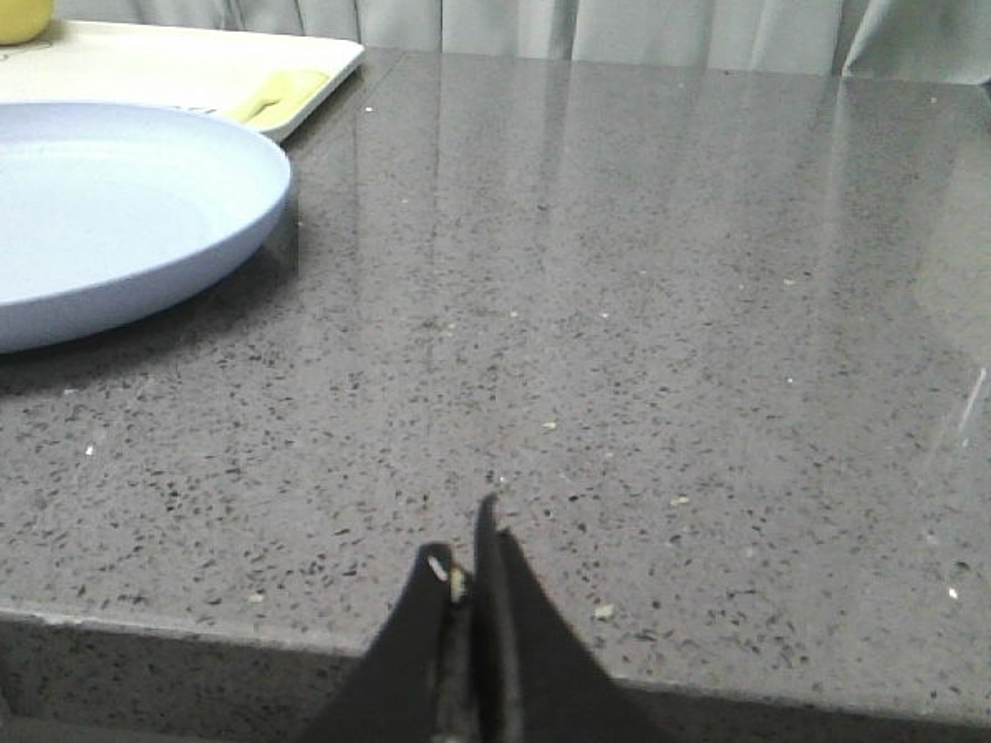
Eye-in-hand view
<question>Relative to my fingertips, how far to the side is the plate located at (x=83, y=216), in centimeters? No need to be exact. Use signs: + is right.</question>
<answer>-17</answer>
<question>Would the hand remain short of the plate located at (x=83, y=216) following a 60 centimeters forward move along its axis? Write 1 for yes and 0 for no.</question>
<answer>0</answer>
